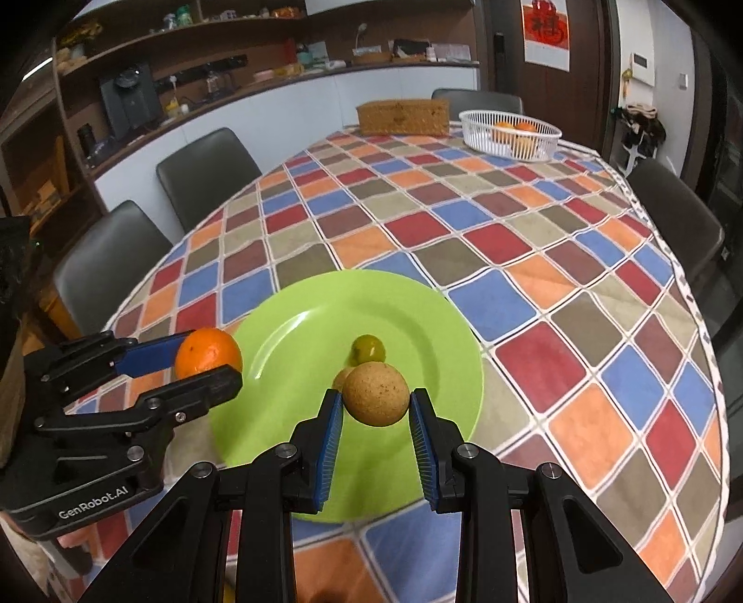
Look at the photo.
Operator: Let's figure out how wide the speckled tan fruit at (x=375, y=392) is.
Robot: The width across the speckled tan fruit at (x=375, y=392) works out to 1.1 in.
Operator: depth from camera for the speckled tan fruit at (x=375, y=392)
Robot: The camera is separated from the speckled tan fruit at (x=375, y=392) by 4.4 in.
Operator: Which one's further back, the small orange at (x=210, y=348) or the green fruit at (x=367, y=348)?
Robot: Of the pair the small orange at (x=210, y=348) and the green fruit at (x=367, y=348), the one farther out is the green fruit.
